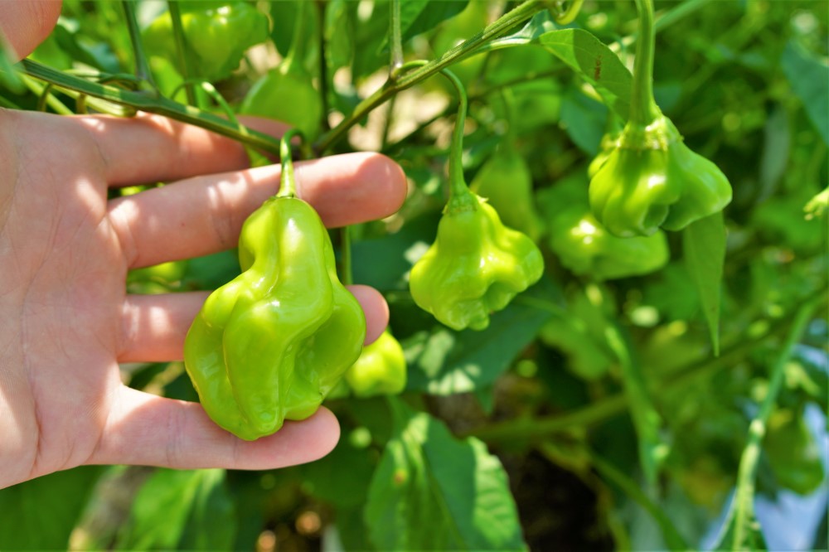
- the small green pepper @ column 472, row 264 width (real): 1.2 in.
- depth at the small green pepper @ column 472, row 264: 11.1 in.
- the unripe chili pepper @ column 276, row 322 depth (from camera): 10.3 in.
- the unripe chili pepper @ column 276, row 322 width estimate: 1.7 in.
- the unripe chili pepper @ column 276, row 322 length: 3.1 in.
